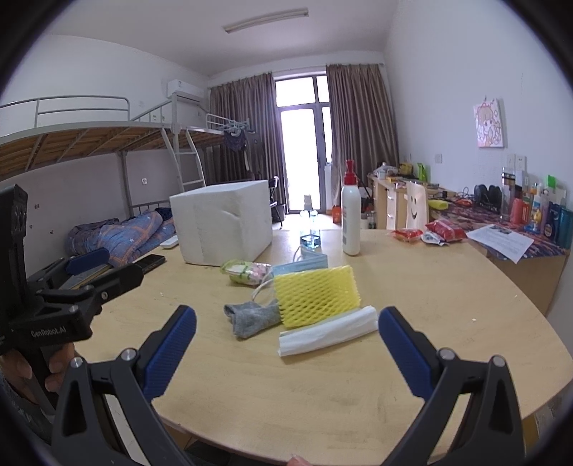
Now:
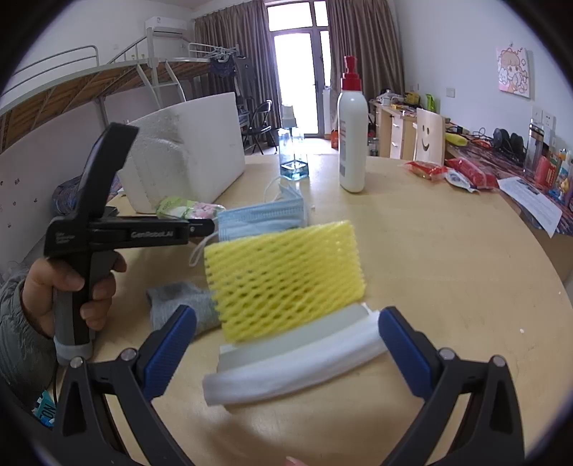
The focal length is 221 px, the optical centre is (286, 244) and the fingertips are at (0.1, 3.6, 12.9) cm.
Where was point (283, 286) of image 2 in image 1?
[316, 297]
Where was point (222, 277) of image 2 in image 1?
[285, 290]
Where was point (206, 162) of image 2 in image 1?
[252, 232]
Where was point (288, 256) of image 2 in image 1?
[319, 281]
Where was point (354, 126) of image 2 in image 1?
[352, 210]
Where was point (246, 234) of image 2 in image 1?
[296, 272]
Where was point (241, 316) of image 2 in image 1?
[295, 311]
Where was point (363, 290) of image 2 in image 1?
[359, 302]
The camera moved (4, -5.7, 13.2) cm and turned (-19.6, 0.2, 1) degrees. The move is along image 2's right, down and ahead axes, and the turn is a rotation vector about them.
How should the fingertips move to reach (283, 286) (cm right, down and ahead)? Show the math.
Same point in image 1: (316, 297)
Lens distortion: small
Corrected for the turn = (316, 297) rotated by (19.6, -0.2, -1) degrees = (315, 220)
Shift in y = 220 − 286 = -66 px
Pixels from centre = 220 − 244 = -24 px
Depth = (focal length × move down − pixels from centre × move ahead) ÷ shift = (221 × (-5.7) − (-24) × 13.2) ÷ (-66) = (-1259.7 − (-316.8)) ÷ (-66) = -942.9 ÷ (-66) = 14.3 cm
Right of the camera = (x − centre x) × depth ÷ focal length = (283 − 286) × 14.3 ÷ 221 = -0.2 cm
Down from the camera = (y − centre y) × depth ÷ focal length = (286 − 244) × 14.3 ÷ 221 = 2.7 cm
Offset = (right, down, depth) − fingertips = (-0.2, 2.7, 14.3) − (0.1, 3.6, 12.9) = (-0.3, -0.9, 1.4) cm
Between the fingers? no
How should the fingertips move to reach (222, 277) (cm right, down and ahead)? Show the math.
Same point in image 1: (285, 290)
Lens distortion: small
Corrected for the turn = (285, 290) rotated by (19.6, -0.2, -1) degrees = (284, 214)
Shift in y = 214 − 277 = -63 px
Pixels from centre = 214 − 244 = -30 px
Depth = (focal length × move down − pixels from centre × move ahead) ÷ shift = (221 × (-5.7) − (-30) × 13.2) ÷ (-63) = (-1259.7 − (-396)) ÷ (-63) = -863.7 ÷ (-63) = 13.7 cm
Right of the camera = (x − centre x) × depth ÷ focal length = (222 − 286) × 13.7 ÷ 221 = -4.0 cm
Down from the camera = (y − centre y) × depth ÷ focal length = (277 − 244) × 13.7 ÷ 221 = 2.0 cm
Offset = (right, down, depth) − fingertips = (-4.0, 2.0, 13.7) − (0.1, 3.6, 12.9) = (-4.1, -1.6, 0.8) cm
Between the fingers? maybe
